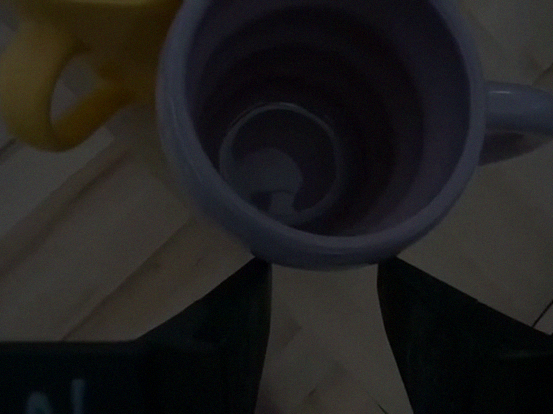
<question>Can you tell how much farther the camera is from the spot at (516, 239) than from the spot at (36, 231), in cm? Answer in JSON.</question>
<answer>{"result_cm": 6.3}</answer>
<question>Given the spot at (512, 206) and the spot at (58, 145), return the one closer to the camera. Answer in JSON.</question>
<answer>{"result": "spot at (58, 145)"}</answer>
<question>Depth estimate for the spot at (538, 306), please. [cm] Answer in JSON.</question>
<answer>{"result_cm": 37.2}</answer>
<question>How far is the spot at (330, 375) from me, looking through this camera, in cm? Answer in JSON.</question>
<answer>{"result_cm": 33.7}</answer>
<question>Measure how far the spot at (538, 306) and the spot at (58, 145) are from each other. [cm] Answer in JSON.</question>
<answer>{"result_cm": 44.3}</answer>
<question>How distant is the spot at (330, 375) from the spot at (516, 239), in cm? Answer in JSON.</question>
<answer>{"result_cm": 23.7}</answer>
